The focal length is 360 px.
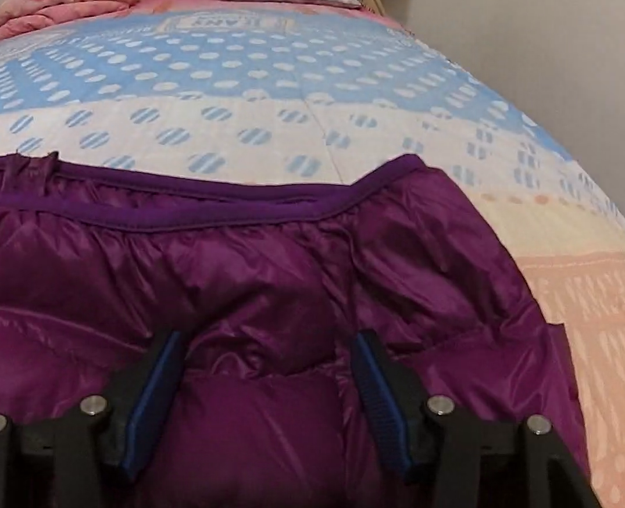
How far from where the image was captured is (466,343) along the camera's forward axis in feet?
0.41

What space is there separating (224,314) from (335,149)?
205 millimetres

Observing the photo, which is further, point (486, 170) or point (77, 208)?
point (486, 170)

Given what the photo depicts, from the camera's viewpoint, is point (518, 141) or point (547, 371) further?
point (518, 141)

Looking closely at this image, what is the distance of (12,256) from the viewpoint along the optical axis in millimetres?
105

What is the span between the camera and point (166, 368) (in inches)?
3.42

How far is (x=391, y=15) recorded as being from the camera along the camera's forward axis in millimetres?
1423

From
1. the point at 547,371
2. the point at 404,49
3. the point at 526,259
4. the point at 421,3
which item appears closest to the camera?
the point at 547,371

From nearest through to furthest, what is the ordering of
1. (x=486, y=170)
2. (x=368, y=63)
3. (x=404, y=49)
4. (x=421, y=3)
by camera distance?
(x=486, y=170)
(x=368, y=63)
(x=404, y=49)
(x=421, y=3)

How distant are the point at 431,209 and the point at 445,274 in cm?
2.7

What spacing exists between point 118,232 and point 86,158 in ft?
0.55

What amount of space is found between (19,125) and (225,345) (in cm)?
36.2

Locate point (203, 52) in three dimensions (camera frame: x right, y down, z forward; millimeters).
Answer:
(-160, -313, 468)

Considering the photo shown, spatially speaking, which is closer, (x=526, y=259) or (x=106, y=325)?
(x=106, y=325)

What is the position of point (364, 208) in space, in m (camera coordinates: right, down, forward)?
(0.022, -0.018, 0.147)

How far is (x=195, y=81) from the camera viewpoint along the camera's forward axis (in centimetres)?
37.5

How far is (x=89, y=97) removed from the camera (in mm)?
322

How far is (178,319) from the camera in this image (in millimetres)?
124

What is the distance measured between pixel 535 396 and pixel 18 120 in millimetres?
487

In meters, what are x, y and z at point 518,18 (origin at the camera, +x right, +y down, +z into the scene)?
(1.038, -1.093, 1.222)

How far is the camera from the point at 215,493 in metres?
0.07

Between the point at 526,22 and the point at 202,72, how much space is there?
64.17 inches

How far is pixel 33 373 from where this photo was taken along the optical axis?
88 mm
